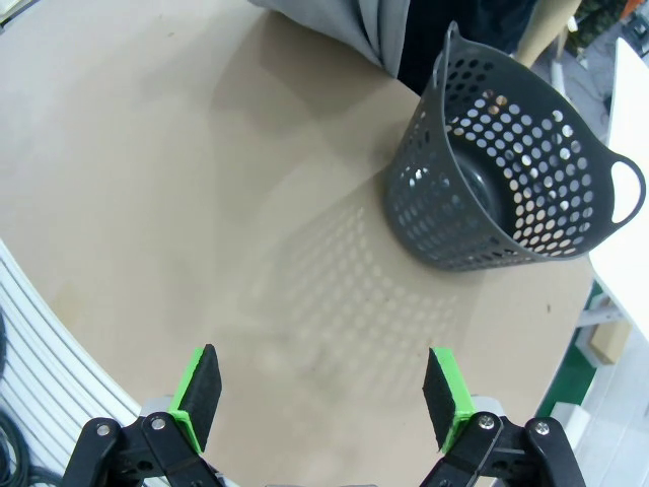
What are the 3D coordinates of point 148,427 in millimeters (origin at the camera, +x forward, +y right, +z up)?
(84, -48, -47)

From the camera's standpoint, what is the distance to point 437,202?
33.9 cm

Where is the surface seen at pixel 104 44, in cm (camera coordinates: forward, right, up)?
(46.3, -36.5, 34.4)

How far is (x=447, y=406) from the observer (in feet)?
0.33

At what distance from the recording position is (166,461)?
0.07m

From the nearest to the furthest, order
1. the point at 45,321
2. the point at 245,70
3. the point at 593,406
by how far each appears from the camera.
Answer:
the point at 45,321 < the point at 245,70 < the point at 593,406

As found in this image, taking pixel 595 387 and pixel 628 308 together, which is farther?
pixel 595 387

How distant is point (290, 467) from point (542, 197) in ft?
1.52

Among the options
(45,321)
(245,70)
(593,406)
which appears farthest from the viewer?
(593,406)

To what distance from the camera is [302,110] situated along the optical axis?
1.627ft

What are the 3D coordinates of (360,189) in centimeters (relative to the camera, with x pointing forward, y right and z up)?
(48.2, 4.7, 8.3)

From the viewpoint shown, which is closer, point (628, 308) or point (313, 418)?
point (313, 418)

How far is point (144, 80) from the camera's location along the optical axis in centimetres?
46.0

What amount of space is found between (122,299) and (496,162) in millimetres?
525

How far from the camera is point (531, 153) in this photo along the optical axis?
0.42 metres

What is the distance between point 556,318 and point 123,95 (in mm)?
744

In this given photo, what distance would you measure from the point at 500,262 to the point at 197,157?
38.2 centimetres

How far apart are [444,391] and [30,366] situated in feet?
1.57

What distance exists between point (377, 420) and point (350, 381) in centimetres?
6.1

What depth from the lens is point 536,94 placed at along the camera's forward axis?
360 millimetres

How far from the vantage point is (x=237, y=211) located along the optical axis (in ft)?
1.45

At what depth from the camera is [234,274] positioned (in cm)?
42.3
